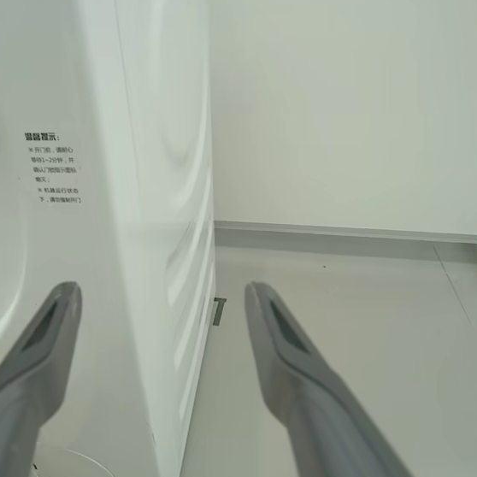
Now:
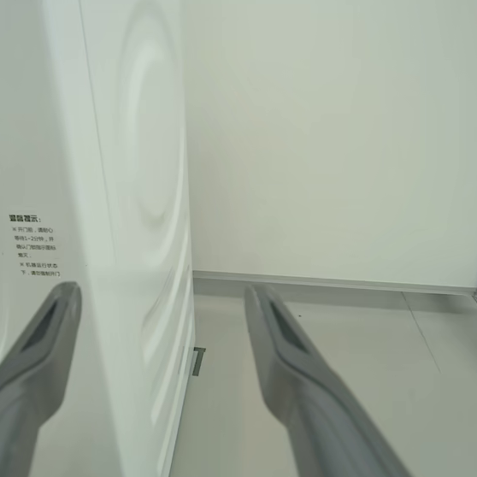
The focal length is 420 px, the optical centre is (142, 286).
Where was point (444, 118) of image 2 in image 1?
out of view
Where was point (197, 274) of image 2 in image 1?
[219, 224]
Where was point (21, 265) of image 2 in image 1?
[39, 191]
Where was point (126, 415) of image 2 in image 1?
[150, 356]
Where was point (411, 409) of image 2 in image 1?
[438, 361]
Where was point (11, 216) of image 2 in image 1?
[27, 135]
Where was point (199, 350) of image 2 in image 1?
[220, 300]
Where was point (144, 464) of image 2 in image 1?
[166, 408]
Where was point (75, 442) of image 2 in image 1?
[97, 383]
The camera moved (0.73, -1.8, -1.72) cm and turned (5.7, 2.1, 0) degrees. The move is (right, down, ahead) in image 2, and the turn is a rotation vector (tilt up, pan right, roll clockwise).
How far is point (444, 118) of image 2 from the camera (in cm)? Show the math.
In image 1: out of view, so can't triangulate
Estimated depth ≈ 68.4 cm
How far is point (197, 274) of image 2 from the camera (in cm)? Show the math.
In image 1: (219, 224)
Lens distortion: small
Corrected for the turn = (219, 224) rotated by (-5.7, -2.1, 0) degrees = (203, 266)
Disparity in y = 266 - 274 = -8 px, too small to triangulate
Estimated depth ≈ 93.7 cm
